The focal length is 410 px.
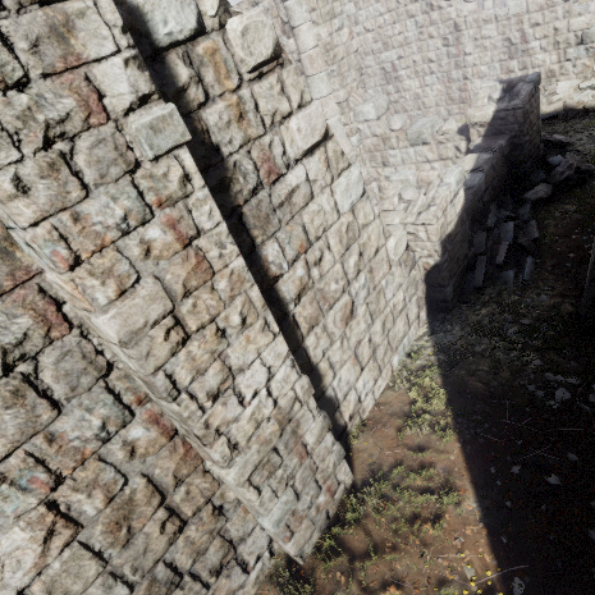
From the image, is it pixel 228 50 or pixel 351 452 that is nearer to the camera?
pixel 228 50

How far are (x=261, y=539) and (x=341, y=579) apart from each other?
1.05 metres

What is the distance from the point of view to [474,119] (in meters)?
10.1

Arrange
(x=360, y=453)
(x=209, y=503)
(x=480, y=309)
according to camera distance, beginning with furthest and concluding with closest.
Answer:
(x=480, y=309) → (x=360, y=453) → (x=209, y=503)

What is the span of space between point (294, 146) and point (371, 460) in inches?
172

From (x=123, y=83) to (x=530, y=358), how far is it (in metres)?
6.26

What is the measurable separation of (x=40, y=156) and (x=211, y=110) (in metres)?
1.73

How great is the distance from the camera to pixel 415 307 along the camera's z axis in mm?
7480

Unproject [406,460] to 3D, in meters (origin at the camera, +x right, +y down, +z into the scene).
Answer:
(1.54, 2.30, 5.72)

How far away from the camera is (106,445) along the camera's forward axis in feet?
11.2

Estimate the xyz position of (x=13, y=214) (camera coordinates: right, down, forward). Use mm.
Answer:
(-1651, -482, 2430)

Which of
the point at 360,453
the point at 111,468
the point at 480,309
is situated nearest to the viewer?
the point at 111,468

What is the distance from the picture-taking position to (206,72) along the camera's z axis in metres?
3.68

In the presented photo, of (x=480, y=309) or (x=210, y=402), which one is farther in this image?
(x=480, y=309)

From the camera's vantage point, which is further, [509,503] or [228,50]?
[509,503]

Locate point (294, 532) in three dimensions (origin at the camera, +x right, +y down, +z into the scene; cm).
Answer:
(-3, 283, 487)

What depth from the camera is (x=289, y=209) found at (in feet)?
15.4

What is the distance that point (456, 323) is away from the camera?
24.7ft

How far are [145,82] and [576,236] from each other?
8.60 metres

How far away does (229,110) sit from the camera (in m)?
3.91

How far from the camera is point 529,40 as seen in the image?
13901mm

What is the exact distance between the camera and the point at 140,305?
119 inches

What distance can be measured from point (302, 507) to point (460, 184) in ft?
19.0
